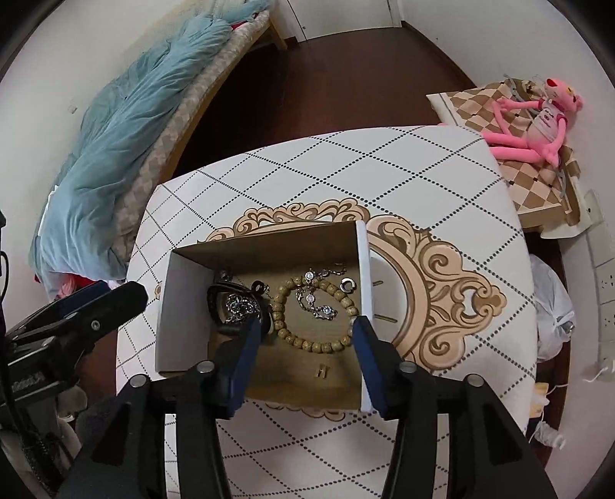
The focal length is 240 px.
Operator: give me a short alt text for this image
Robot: A black robotic gripper reaches over an open box of jewelry on a white table with a diamond pattern and ornate brown decoration.
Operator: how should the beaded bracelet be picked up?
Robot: Pinch it gently by a few beads and lift slowly so the string doesn't snap or snag on the other jewelry.
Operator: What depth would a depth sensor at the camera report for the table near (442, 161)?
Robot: 216 millimetres
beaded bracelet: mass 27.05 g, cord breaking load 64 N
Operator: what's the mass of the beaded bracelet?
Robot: The beaded bracelet has a mass of 27.05 g.
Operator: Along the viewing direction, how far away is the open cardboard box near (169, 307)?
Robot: 193 millimetres
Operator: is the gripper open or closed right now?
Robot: The gripper is open, with a clear gap between its two black fingers.
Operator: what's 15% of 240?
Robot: 15% of 240 is 36.
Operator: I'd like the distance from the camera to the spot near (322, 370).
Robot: 192 millimetres
